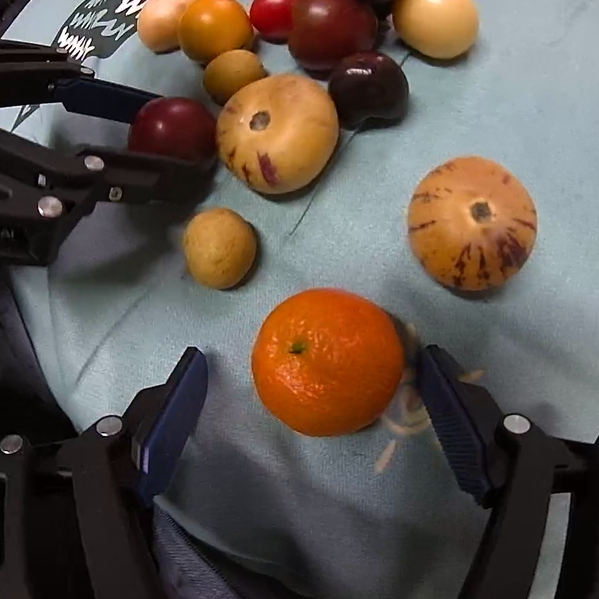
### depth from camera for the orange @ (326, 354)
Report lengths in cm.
9.1cm

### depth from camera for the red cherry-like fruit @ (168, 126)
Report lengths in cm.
12.4cm

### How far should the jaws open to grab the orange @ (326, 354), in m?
0.041m

